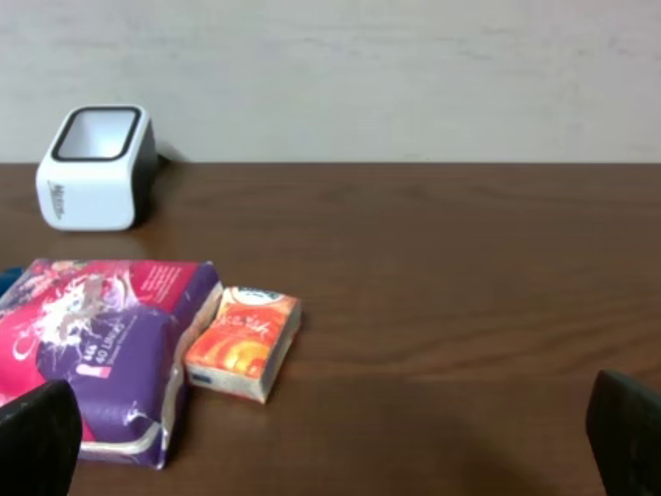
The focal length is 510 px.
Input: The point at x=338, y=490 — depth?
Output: It's roughly 25.2 centimetres from the lens.
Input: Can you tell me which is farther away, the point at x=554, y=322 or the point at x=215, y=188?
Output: The point at x=215, y=188, I'd say.
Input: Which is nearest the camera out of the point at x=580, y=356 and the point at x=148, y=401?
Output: The point at x=148, y=401 sits closer.
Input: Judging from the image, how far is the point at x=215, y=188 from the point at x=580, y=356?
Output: It's about 37.9 centimetres.
